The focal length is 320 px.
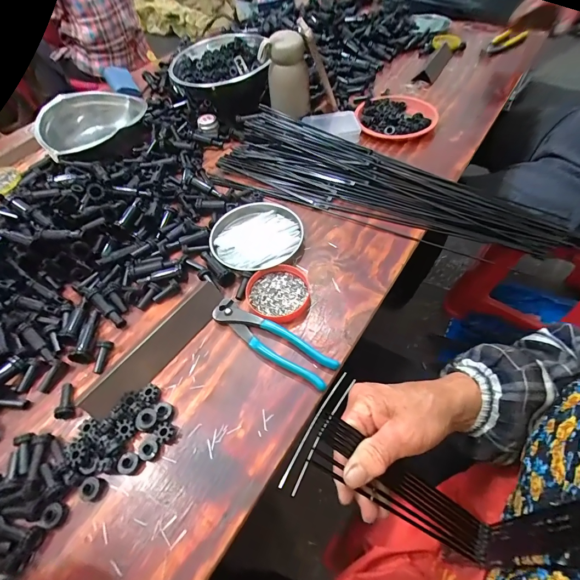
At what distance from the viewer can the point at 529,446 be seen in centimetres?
26.3

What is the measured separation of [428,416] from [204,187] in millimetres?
473

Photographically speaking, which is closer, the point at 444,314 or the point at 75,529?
the point at 75,529

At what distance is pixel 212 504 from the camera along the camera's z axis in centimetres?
29.3

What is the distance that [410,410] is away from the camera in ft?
0.840

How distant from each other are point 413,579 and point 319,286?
15.97 inches

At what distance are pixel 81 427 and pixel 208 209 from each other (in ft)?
1.116

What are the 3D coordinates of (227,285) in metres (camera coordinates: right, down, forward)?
(-0.085, -0.006, 0.438)

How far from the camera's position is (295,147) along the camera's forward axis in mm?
555

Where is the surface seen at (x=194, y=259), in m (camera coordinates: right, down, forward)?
(-0.137, -0.045, 0.461)

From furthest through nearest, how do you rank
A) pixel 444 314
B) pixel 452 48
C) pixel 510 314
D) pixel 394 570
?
pixel 444 314, pixel 510 314, pixel 452 48, pixel 394 570

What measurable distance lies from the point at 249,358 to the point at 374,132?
491mm

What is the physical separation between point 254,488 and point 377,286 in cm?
26.8

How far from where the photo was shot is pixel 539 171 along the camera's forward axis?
2.356 feet

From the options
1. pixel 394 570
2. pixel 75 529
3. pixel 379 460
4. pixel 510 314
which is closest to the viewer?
pixel 379 460

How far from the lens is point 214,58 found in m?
0.707

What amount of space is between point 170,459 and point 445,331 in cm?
117.6

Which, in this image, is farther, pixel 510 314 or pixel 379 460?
pixel 510 314

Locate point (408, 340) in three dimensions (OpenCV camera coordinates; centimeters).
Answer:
(44.3, 19.0, 119.6)

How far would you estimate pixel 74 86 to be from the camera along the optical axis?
1590mm

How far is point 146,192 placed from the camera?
1.736 feet

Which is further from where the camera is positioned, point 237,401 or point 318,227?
point 318,227

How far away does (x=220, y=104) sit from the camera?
0.664 m
